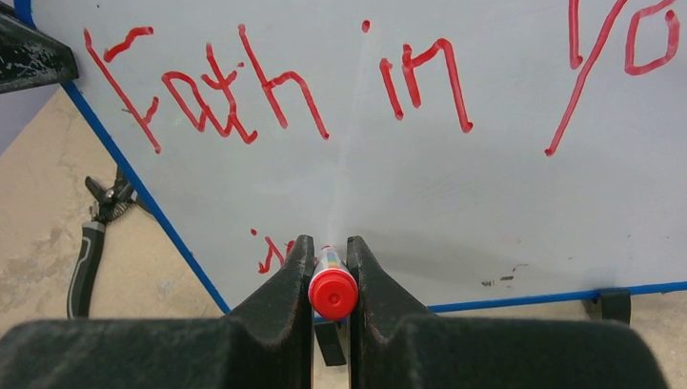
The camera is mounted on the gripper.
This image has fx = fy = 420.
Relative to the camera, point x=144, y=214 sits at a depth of 364 mm.
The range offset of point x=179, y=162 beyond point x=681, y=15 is 56 mm.
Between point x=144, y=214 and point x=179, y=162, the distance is 205 mm.
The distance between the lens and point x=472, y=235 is 196 mm.
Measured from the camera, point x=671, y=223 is 181 mm away.
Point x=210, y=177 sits 193 mm from the camera.
